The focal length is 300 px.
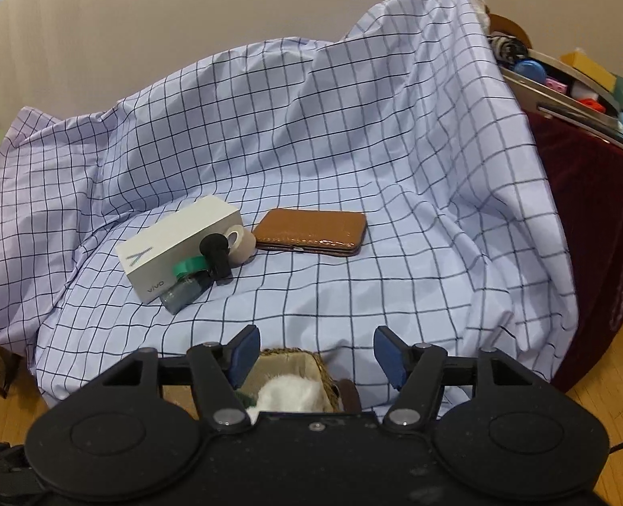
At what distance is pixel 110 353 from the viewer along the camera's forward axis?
0.962 feet

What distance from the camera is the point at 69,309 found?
354mm

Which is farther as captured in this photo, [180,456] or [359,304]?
[359,304]

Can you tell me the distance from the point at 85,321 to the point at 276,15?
0.628 metres

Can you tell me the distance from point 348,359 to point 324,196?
30.0cm

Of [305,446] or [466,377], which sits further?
[466,377]

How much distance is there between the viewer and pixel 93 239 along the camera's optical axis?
18.70 inches

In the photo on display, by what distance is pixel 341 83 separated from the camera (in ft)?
1.511

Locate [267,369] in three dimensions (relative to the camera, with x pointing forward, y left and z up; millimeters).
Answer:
(271, 43, -111)

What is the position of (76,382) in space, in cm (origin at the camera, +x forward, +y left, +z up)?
(27.0, 30.3, -16.3)

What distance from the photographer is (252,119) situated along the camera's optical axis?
0.522 m

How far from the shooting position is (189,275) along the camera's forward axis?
1.144 ft

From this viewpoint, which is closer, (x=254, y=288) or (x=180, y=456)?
(x=180, y=456)

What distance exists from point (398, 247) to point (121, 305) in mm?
382

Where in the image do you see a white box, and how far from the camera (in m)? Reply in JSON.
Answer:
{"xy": [179, 243], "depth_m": 0.361}

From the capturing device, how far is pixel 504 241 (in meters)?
0.290

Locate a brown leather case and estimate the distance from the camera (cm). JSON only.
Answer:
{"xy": [311, 231], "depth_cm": 39.7}

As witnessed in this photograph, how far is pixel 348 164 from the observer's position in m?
0.530

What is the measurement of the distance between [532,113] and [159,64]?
25.41 inches
